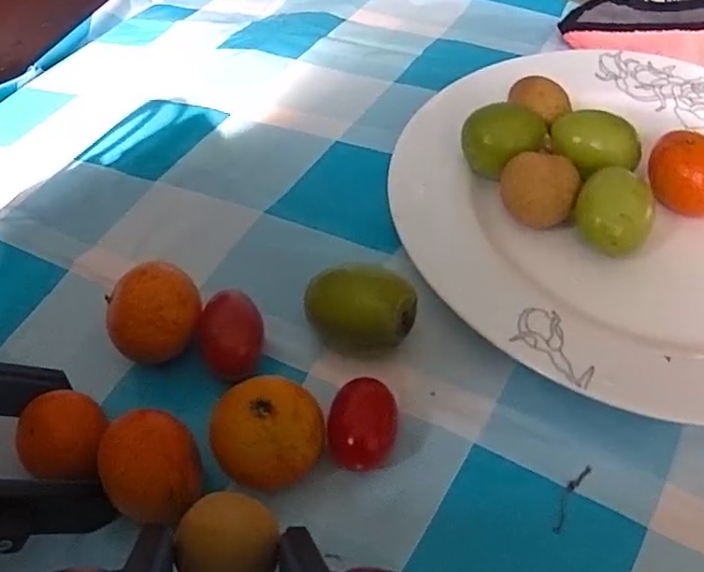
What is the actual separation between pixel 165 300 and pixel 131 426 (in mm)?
47

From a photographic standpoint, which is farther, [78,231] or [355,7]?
[355,7]

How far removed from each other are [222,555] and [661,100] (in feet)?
0.893

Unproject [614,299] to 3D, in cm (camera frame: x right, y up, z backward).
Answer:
(8.7, -0.2, -21.9)

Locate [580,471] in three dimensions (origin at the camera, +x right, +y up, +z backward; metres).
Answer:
(0.066, -0.050, -0.185)

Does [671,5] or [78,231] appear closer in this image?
[78,231]

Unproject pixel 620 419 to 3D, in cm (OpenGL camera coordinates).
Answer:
(8.1, -3.7, -19.5)

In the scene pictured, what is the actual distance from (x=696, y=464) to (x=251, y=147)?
22.0 centimetres

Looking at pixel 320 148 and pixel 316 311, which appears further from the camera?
pixel 320 148

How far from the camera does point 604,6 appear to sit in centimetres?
37.4

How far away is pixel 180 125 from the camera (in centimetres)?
32.4

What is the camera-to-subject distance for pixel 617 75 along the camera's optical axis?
0.986ft

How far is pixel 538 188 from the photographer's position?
232 mm

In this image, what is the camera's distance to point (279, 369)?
8.59 inches

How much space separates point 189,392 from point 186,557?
8.8cm

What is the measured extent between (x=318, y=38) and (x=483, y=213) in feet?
0.584

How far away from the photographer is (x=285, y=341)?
0.226m

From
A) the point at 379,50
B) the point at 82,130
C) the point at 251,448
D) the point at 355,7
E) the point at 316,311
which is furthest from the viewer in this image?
the point at 355,7

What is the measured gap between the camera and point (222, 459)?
0.588 feet

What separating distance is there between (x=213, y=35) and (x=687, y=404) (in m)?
0.333

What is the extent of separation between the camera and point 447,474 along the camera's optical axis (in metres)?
0.188

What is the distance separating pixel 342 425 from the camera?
0.184 meters

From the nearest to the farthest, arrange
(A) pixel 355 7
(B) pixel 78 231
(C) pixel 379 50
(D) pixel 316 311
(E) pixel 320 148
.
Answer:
(D) pixel 316 311, (B) pixel 78 231, (E) pixel 320 148, (C) pixel 379 50, (A) pixel 355 7
